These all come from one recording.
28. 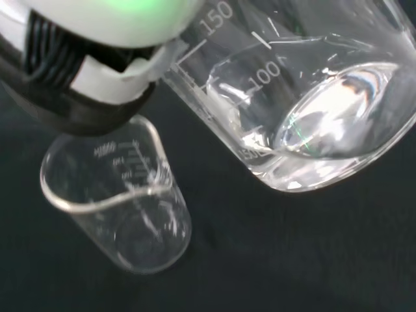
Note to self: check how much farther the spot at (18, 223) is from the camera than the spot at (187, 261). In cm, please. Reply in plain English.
Estimated 4.3 centimetres.
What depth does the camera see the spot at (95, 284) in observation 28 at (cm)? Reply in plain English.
The depth is 28.2 centimetres.
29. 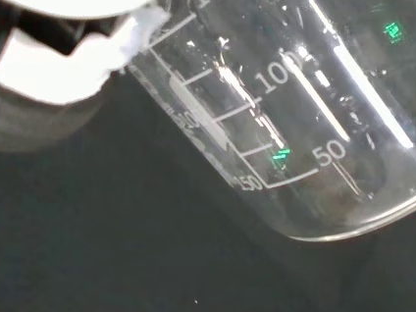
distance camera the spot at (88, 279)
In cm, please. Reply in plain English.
The camera is 26.0 centimetres from the spot at (88, 279).
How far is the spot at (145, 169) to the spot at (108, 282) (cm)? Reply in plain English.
About 5.4 centimetres, straight-line.
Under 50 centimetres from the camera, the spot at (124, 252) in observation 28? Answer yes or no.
Yes
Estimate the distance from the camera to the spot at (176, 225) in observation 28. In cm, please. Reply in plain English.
Maybe 30.0 centimetres.
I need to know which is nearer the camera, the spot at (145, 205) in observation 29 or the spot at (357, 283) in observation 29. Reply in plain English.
The spot at (145, 205) in observation 29 is closest.
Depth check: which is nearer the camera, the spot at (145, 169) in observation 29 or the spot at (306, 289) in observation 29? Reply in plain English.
The spot at (145, 169) in observation 29 is the nearer one.
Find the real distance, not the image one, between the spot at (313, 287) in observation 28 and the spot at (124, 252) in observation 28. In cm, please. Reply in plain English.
It comes to 13.5 centimetres.
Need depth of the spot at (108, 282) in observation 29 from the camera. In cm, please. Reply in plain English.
Estimated at 26.4 centimetres.
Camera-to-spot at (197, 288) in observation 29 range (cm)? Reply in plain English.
The camera is 28.8 centimetres from the spot at (197, 288) in observation 29.
